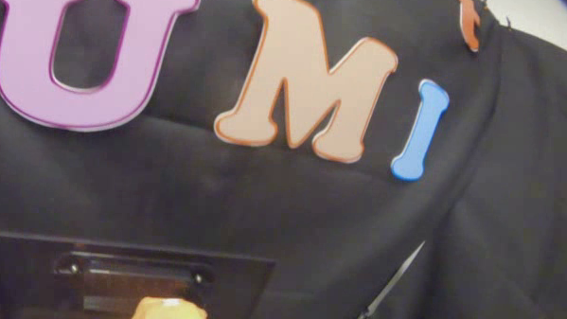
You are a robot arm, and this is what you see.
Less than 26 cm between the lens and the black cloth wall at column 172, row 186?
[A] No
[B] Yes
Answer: A
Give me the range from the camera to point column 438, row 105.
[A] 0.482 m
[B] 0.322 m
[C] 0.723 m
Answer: C
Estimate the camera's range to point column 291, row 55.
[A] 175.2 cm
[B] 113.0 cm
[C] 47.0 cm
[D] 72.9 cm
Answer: C
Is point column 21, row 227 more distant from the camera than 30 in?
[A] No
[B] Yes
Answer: A
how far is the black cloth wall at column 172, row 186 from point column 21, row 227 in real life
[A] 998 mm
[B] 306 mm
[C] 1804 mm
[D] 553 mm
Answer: B
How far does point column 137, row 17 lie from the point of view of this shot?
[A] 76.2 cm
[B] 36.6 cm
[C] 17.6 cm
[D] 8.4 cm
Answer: B
